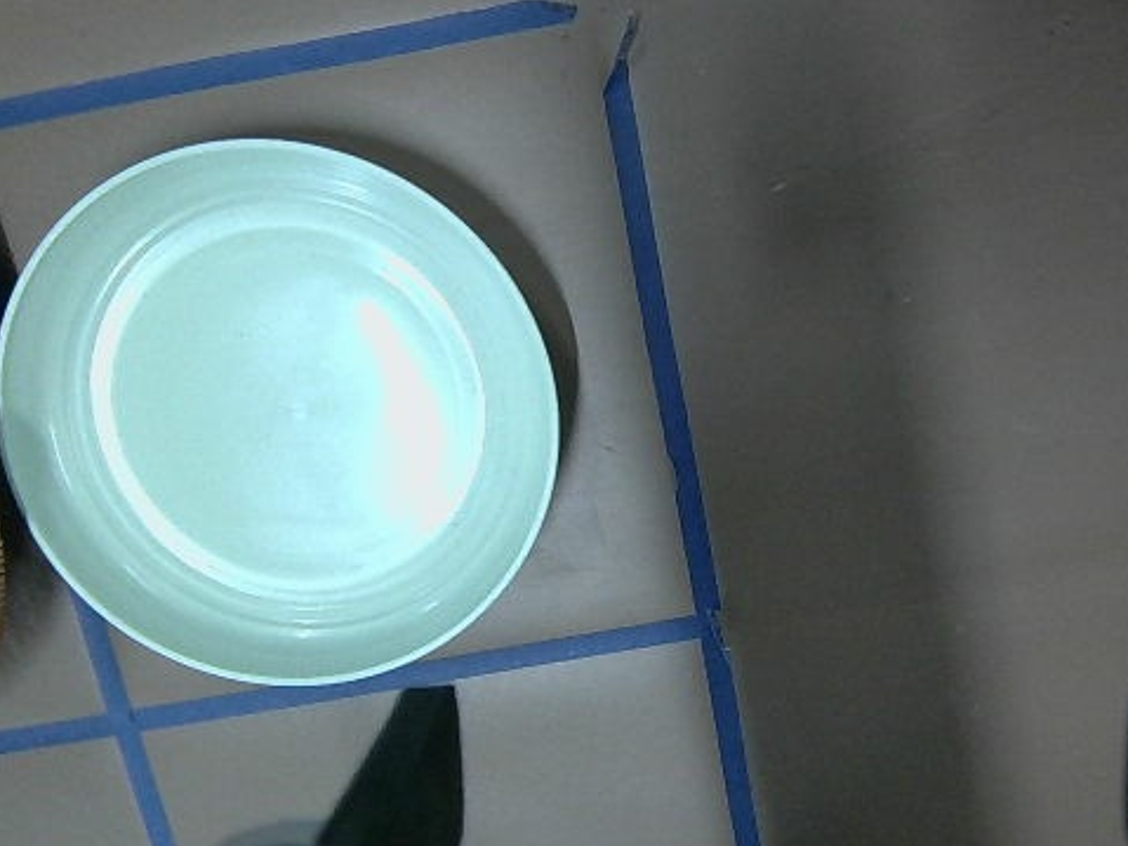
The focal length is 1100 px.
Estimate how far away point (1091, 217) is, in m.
0.402
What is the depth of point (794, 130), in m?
0.393
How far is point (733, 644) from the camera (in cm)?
44.0
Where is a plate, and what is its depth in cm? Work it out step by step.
Location: (279, 406)
Endpoints: (275, 142), (275, 682)
Size in the image = 682 - 142 = 540 px
Actual size ≈ 20.1 cm
Depth = focal length · actual size / size in the image = 1100 · 20.1 / 540 = 40.9 cm
